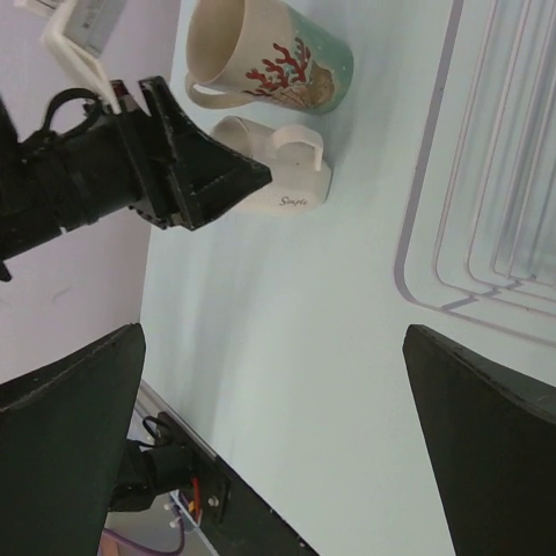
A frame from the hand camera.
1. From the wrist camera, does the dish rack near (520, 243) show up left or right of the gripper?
Pretty sure it's right.
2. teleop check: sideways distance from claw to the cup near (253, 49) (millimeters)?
18 mm to the left.
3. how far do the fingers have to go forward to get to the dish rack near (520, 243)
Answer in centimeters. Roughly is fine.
About 14 cm along the axis.
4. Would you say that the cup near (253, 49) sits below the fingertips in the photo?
No.
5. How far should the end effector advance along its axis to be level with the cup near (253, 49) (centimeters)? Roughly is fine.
28 cm or so.
